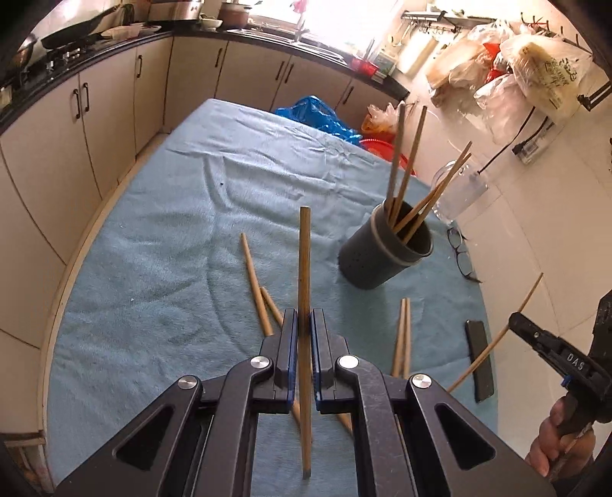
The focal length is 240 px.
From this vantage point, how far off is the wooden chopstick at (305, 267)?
13.5 centimetres

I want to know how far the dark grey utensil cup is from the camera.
24.5 centimetres

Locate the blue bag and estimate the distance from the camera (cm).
(317, 114), 75.0 centimetres

